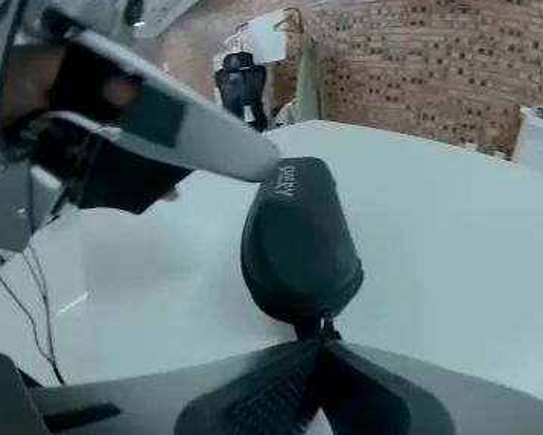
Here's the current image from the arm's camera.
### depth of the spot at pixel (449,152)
0.34 m

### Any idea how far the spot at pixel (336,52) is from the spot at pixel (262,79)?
0.77 m

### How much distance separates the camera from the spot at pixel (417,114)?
1.62 m

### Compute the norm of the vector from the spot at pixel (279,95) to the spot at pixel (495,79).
2.23 m

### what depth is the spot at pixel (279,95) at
2.65 m

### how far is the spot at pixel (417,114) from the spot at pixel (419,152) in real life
1.75 m

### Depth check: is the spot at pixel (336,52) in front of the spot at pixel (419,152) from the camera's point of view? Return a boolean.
False

